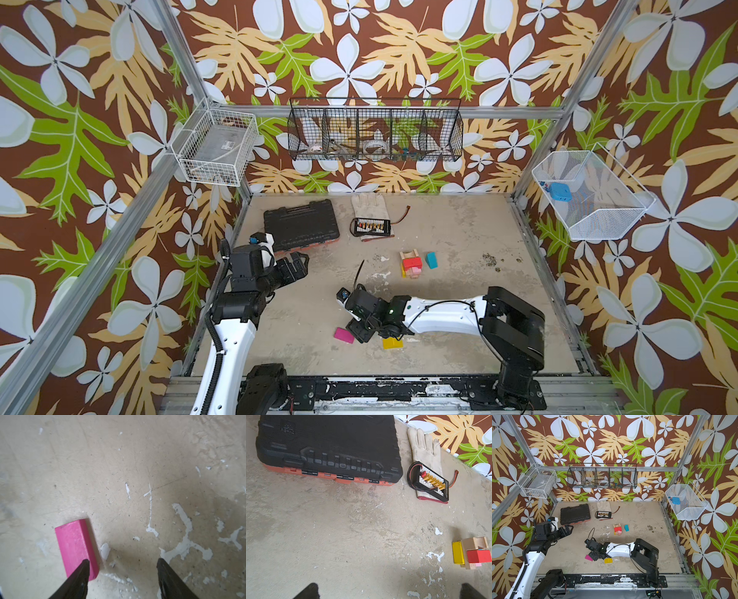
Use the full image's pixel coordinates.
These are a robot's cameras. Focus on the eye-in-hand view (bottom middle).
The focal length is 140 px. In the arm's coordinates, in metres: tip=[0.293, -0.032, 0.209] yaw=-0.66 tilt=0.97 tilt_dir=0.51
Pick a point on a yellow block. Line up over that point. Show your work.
Yellow block: pixel (457, 552)
Spot straight below the gripper: (332, 582)
Gap right in the image ≈ 0.332 m
Gap up in the image ≈ 0.066 m
Image right, in the arm's axes = (cos(yaw), sin(yaw)) = (cos(-0.66), sin(-0.66)) = (0.790, -0.613)
Image up, in the arm's axes = (-sin(yaw), cos(yaw)) = (0.613, 0.790)
Move = gap right × image right + gap up × image up = 0.332 × (0.790, -0.613) + 0.066 × (0.613, 0.790) = (0.303, -0.151) m
Target = tip + move = (0.293, -0.032) + (0.303, -0.151) = (0.596, -0.183) m
Distance to move = √(0.303² + (-0.151)²) = 0.339 m
Lined up to begin with (within 0.02 m)? 0.339 ≥ 0.02, so no
